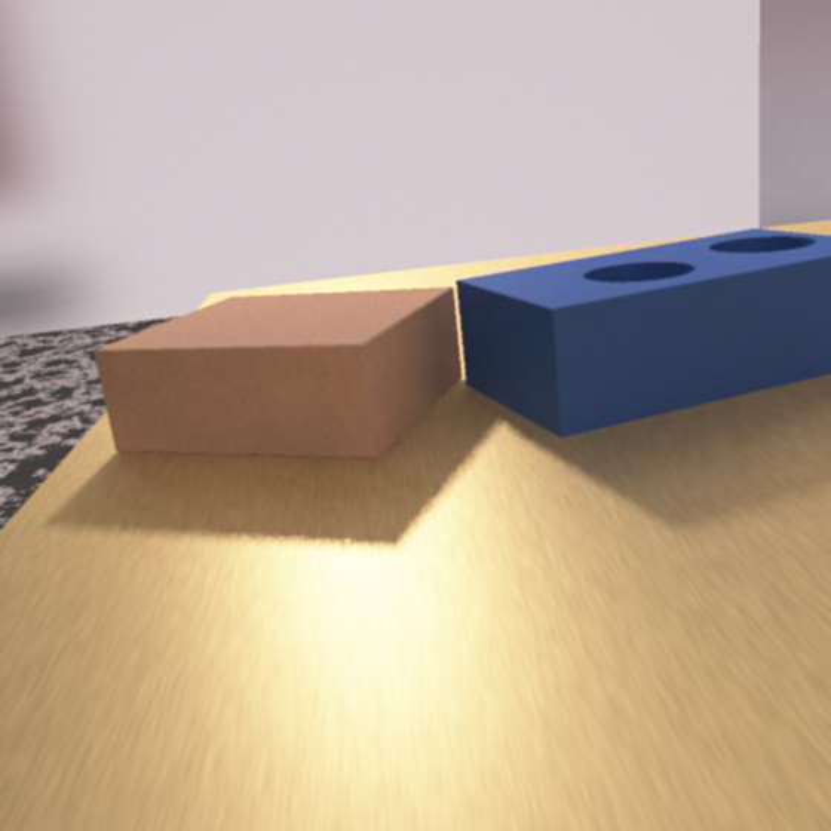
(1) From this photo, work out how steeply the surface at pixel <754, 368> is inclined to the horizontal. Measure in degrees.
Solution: ~90 degrees.
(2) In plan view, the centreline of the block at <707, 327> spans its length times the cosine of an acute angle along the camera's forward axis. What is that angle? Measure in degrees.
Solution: ~72 degrees.
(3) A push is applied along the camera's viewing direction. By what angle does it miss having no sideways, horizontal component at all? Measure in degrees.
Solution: ~72 degrees.
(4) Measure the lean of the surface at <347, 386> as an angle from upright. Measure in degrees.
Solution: ~0 degrees.
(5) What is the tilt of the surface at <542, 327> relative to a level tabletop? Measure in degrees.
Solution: ~90 degrees.
